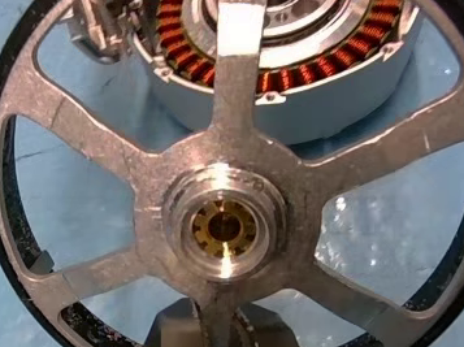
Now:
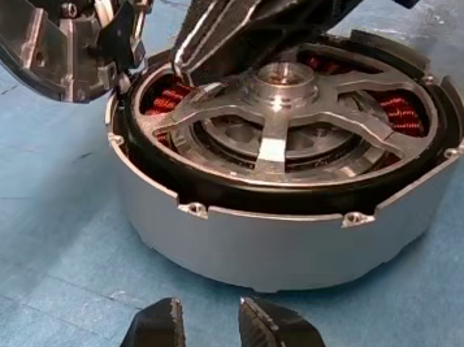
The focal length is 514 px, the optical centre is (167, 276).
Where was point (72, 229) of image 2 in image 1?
hidden
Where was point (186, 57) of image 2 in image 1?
moved
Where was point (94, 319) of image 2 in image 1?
hidden
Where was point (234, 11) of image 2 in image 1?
out of view
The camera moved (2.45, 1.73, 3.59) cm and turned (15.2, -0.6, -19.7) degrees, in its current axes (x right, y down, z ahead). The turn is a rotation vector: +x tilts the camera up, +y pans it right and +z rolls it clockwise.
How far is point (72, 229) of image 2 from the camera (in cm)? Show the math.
Same point in image 1: hidden, so can't triangulate
Depth: about 15.8 cm
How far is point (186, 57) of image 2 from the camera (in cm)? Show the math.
Same point in image 1: it moved, so can't triangulate
Depth: about 12.2 cm
